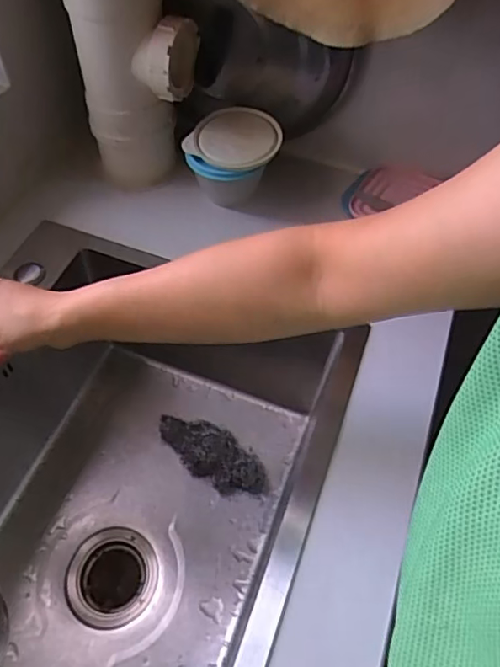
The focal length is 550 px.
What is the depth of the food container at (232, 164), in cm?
74.8
